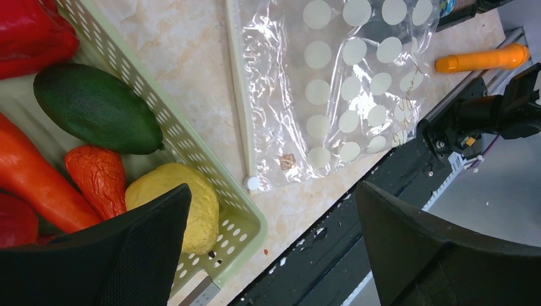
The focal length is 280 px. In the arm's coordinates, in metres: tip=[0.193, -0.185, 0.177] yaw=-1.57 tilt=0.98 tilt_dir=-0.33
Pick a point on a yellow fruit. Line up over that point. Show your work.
Yellow fruit: at (171, 174)
Going straight down, the gripper lands at: (230, 180)
Offset right in the image ≈ -0.043 m
Offset up in the image ≈ 0.004 m
Image right, in the arm's axes = (cos(yaw), sin(yaw)) = (cos(-1.57), sin(-1.57)) = (0.001, -1.000)
Image up, in the arm's axes = (-sin(yaw), cos(yaw)) = (1.000, 0.001)
Move = offset right × image right + offset up × image up = -0.043 × (0.001, -1.000) + 0.004 × (1.000, 0.001) = (0.004, 0.043) m
New position = tip + move = (0.193, -0.185) + (0.004, 0.043) = (0.197, -0.142) m
Length of the move = √(0.004² + 0.043²) = 0.043 m
Lined up before moving (within 0.02 m)? 0.043 ≥ 0.02, so no
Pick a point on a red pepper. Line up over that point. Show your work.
Red pepper: at (40, 43)
Going straight down, the gripper lands at: (230, 180)
Offset right in the image ≈ -0.130 m
Offset up in the image ≈ 0.096 m
Image right, in the arm's axes = (cos(yaw), sin(yaw)) = (cos(-1.57), sin(-1.57)) = (0.001, -1.000)
Image up, in the arm's axes = (-sin(yaw), cos(yaw)) = (1.000, 0.001)
Move = offset right × image right + offset up × image up = -0.130 × (0.001, -1.000) + 0.096 × (1.000, 0.001) = (0.096, 0.130) m
New position = tip + move = (0.193, -0.185) + (0.096, 0.130) = (0.289, -0.055) m
Length of the move = √(0.096² + 0.130²) = 0.162 m
Lined up before moving (within 0.02 m)? 0.162 ≥ 0.02, so no
